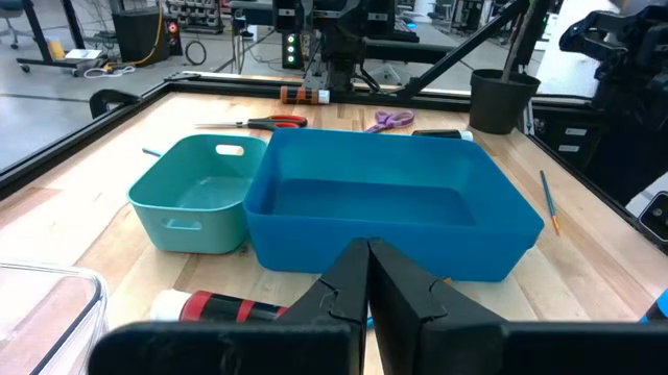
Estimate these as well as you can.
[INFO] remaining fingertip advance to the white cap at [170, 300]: 9.9 centimetres
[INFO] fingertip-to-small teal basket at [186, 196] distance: 33.1 centimetres
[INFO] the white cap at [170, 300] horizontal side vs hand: Left
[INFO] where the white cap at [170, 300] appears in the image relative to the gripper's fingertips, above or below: Below
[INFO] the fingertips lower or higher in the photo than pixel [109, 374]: Higher
